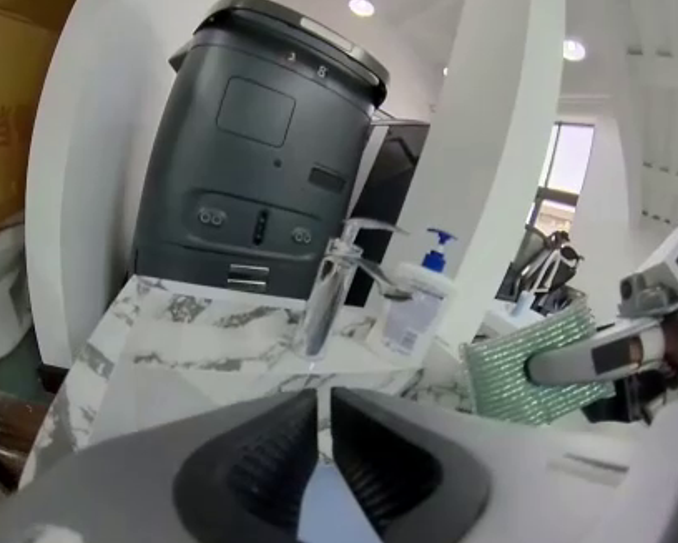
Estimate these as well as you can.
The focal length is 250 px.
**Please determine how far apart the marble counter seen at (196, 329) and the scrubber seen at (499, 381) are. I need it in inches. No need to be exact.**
12 in

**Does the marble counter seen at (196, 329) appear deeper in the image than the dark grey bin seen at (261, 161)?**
no

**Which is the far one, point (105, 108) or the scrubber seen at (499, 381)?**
point (105, 108)

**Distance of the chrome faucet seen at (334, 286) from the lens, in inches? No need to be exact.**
11 in

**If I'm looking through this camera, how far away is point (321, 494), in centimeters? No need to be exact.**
23 cm

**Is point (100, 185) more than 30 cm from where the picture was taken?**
yes

